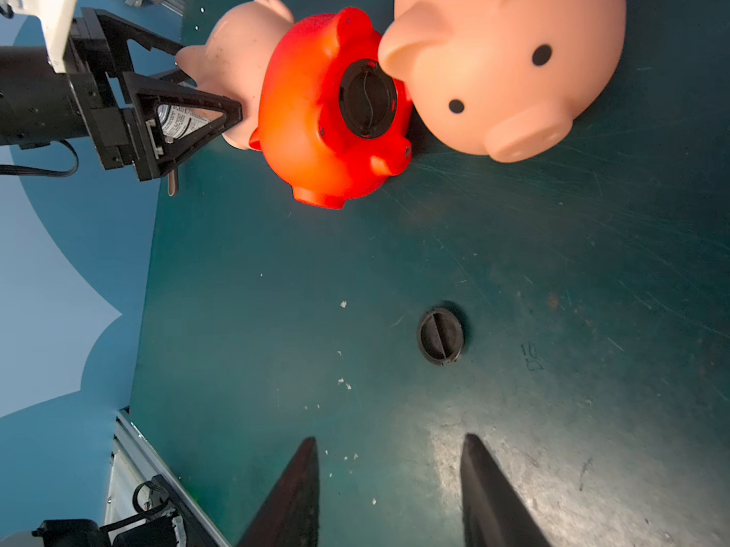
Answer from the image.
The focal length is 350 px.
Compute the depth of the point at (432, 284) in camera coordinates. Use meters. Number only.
0.248
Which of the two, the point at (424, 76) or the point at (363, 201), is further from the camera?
point at (363, 201)
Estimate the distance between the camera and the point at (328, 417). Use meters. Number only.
0.305
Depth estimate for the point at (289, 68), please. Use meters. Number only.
0.217
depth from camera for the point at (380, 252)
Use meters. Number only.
0.282
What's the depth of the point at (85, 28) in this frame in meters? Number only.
0.247
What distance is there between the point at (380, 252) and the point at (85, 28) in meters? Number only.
0.253
